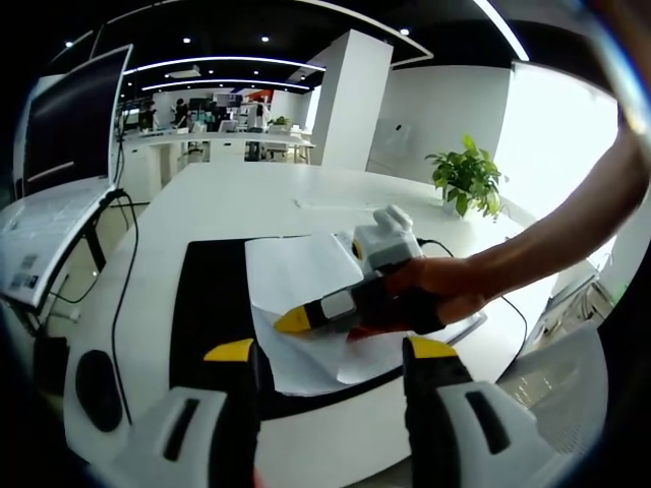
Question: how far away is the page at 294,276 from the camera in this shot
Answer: 32.8 centimeters

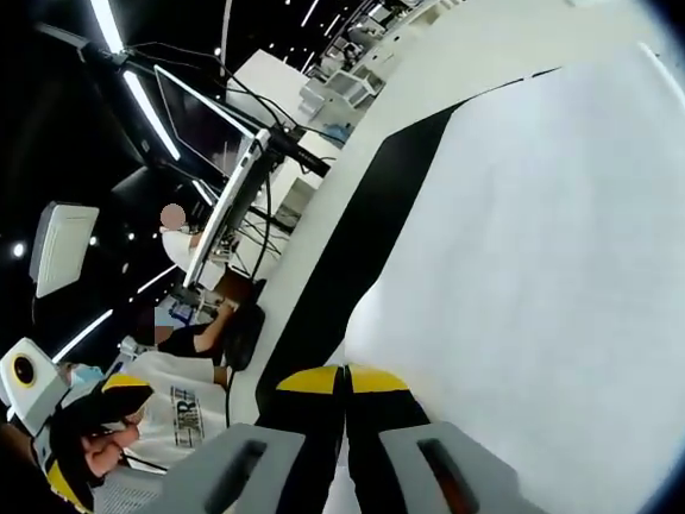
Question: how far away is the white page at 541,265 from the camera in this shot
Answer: 6.4 centimeters

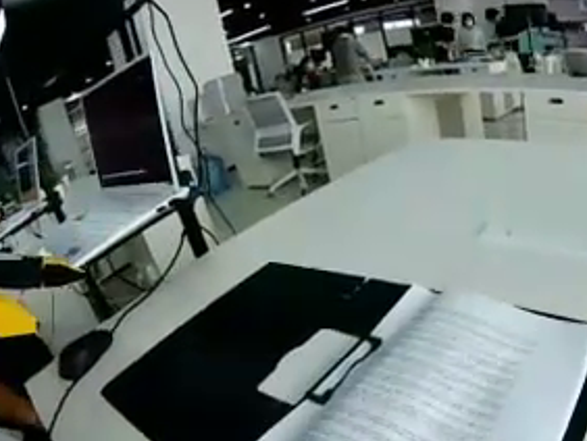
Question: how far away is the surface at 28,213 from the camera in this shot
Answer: 143.5 centimeters

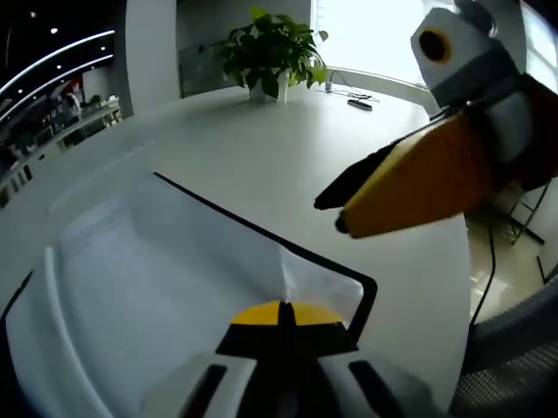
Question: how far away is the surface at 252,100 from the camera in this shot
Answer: 67.3 centimeters

